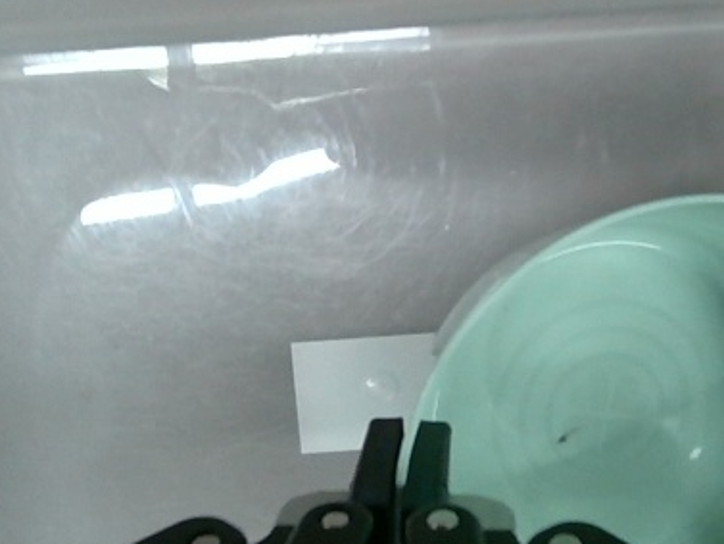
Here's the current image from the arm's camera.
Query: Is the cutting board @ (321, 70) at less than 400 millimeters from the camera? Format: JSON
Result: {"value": null}
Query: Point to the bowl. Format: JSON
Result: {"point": [696, 395]}
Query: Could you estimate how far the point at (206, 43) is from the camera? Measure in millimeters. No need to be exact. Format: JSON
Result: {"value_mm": 225}
